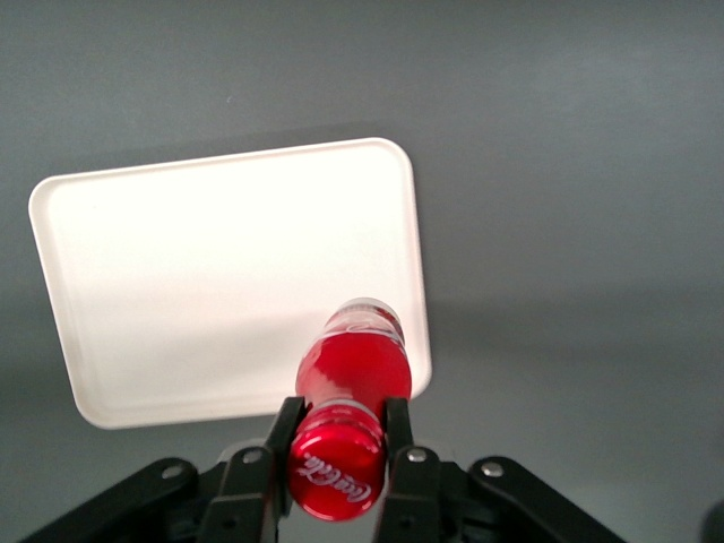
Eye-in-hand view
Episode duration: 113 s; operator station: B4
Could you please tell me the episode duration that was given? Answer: The episode duration given is 113 s.
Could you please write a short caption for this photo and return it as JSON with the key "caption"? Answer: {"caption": "A black gripper holds a red Coca-Cola bottle over a white tray on a grey surface."}
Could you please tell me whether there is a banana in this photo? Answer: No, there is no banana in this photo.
How much farther than the coke bottle @ column 352, row 367 is the spot at pixel column 184, row 18 from the camera, in inches? Tell me briefly. Answer: by 9.0 inches
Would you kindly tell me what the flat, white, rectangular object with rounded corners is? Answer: It is a white tray.
